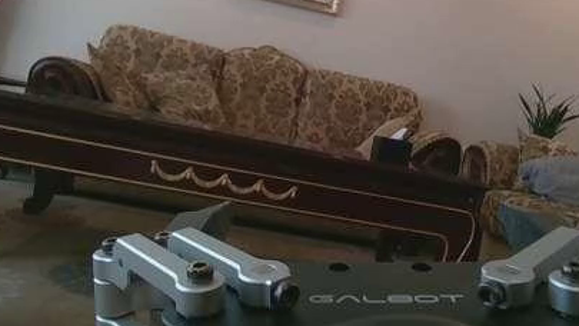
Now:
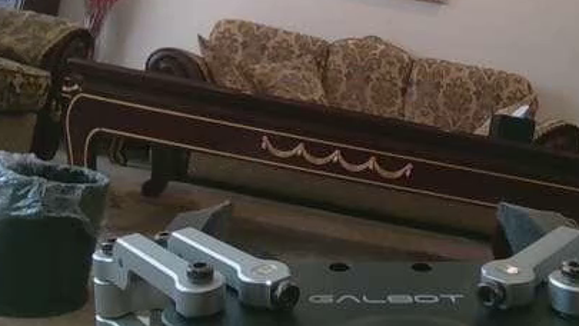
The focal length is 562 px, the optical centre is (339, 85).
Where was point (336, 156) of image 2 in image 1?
[224, 179]
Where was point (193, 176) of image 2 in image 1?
[79, 189]
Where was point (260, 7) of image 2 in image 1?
[155, 13]
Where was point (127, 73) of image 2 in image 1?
[10, 95]
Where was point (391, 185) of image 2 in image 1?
[276, 206]
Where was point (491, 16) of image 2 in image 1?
[382, 30]
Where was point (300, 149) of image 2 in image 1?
[189, 173]
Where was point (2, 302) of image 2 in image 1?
out of view
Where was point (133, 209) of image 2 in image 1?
[14, 230]
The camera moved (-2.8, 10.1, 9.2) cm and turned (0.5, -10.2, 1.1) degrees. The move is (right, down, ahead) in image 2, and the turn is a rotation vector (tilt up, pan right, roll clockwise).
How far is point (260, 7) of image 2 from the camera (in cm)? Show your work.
In image 1: (155, 13)
Lens distortion: small
Corrected for the turn = (155, 13) rotated by (-0.5, 10.2, -1.1) degrees = (260, 23)
Shift in y = 23 - 7 = 16 px
Pixels from centre = 23 - 85 = -62 px
Depth = (focal length * move down - pixels from centre * move ahead) / shift = (562 * 10.1 - (-62) * 9.2) / 16 = (5676.2 - (-570.4)) / 16 = 6246.6 / 16 = 390.4 cm
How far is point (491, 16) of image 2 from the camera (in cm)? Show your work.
In image 1: (382, 30)
Lens distortion: small
Corrected for the turn = (382, 30) rotated by (-0.5, 10.2, -1.1) degrees = (484, 32)
Shift in y = 32 - 16 = 16 px
Pixels from centre = 32 - 85 = -53 px
Depth = (focal length * move down - pixels from centre * move ahead) / shift = (562 * 10.1 - (-53) * 9.2) / 16 = (5676.2 - (-487.6)) / 16 = 6163.8 / 16 = 385.2 cm
